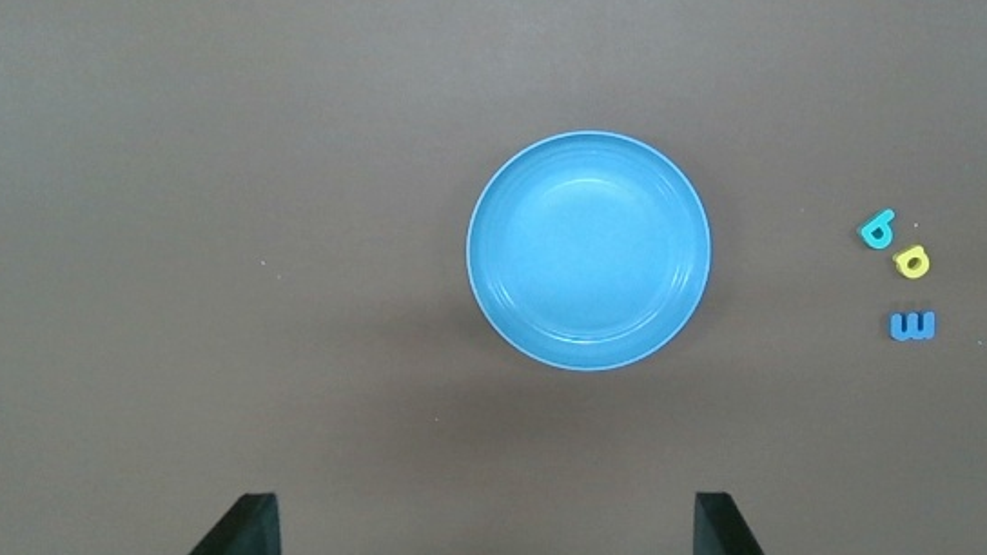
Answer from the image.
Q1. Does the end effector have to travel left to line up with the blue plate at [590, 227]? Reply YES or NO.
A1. NO

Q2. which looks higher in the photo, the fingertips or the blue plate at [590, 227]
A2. the blue plate at [590, 227]

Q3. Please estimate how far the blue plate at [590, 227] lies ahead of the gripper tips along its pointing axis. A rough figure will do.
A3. 17 inches

